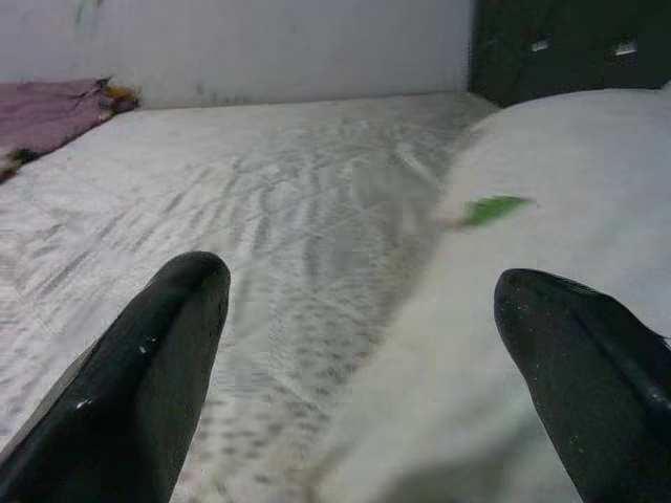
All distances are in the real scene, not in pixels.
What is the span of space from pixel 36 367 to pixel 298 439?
23.9cm

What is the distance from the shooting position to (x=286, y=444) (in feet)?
0.92

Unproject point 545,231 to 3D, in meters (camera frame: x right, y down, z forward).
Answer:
(0.116, -0.011, 0.238)

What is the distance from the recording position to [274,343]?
0.37 meters

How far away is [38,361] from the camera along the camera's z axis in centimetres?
36.5

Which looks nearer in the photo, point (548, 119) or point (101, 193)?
point (548, 119)

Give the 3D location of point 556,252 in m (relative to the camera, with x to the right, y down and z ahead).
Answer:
(0.113, 0.001, 0.221)

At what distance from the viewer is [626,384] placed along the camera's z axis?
61mm

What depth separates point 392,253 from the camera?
503 millimetres

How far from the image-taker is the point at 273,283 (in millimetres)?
451

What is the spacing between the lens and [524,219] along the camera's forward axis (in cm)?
25.4

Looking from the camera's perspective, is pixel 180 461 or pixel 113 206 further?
pixel 113 206

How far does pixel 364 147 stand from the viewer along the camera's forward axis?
2.883 ft

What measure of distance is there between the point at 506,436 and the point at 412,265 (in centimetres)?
30.1

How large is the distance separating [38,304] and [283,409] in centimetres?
30.5

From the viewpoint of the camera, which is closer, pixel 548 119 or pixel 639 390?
pixel 639 390

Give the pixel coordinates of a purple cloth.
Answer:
[47, 110]

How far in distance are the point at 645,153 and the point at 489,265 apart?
0.13 m
